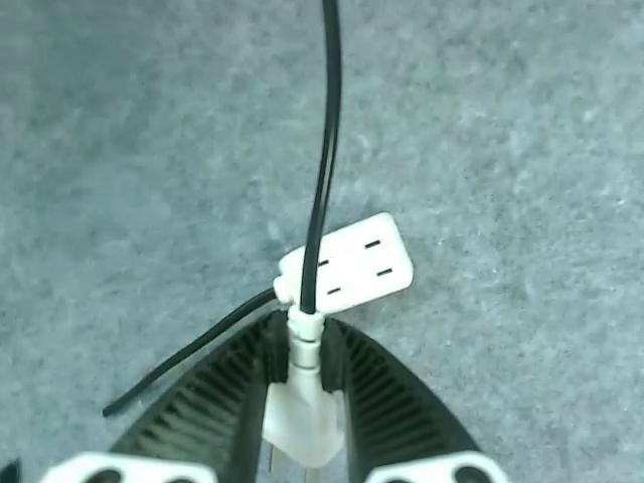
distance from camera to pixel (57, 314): 23.4 cm
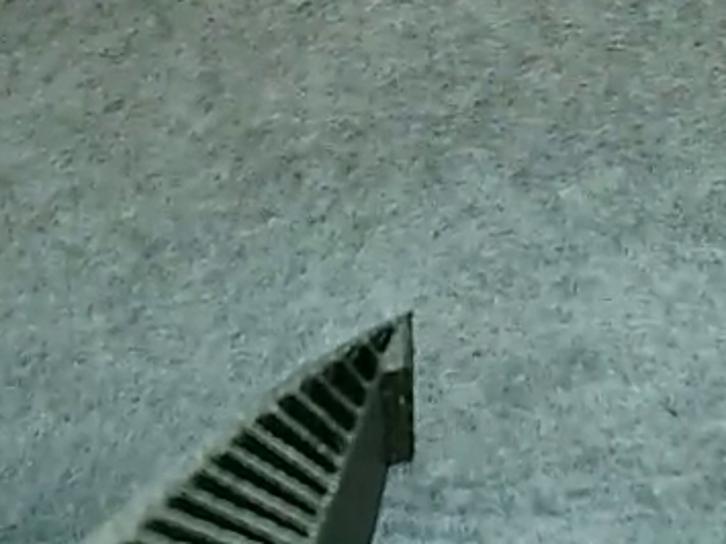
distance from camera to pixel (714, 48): 25.6 cm
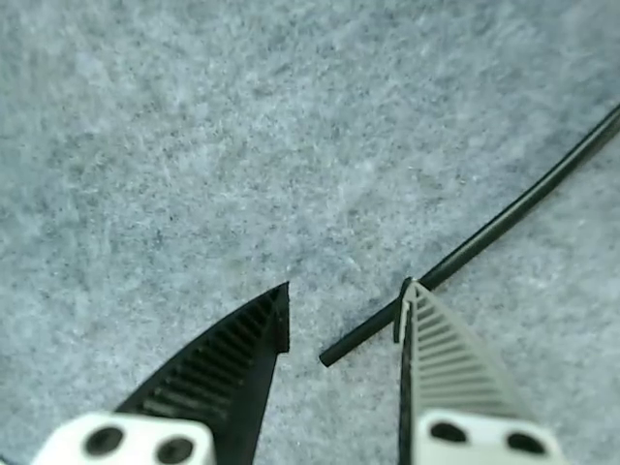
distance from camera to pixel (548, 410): 15.7 cm
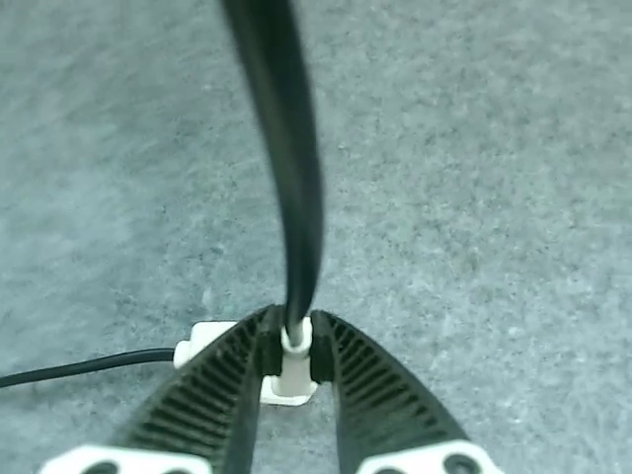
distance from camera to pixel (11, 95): 24.0 cm
